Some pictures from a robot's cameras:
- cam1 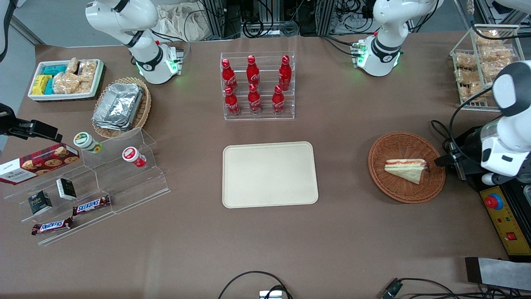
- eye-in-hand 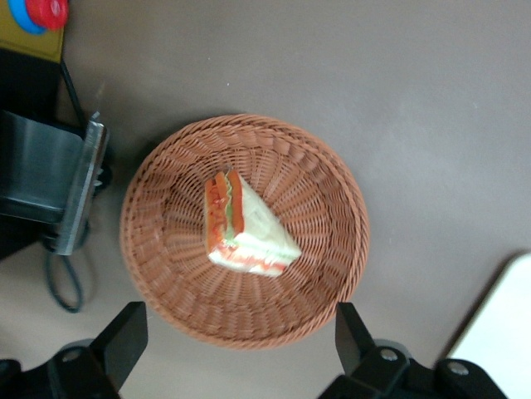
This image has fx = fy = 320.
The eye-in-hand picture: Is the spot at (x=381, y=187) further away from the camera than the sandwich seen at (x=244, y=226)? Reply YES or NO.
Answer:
YES
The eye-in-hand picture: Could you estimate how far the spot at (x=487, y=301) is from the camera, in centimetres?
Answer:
45.3 centimeters
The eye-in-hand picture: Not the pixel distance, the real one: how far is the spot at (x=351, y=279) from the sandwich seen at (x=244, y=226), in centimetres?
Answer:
16.5 centimeters
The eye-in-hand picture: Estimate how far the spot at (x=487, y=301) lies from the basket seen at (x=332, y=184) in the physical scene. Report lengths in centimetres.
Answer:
29.7 centimeters
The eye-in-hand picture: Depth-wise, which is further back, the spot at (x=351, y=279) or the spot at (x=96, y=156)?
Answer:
the spot at (x=351, y=279)
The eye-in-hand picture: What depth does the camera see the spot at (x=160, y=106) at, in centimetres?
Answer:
39.0 centimeters
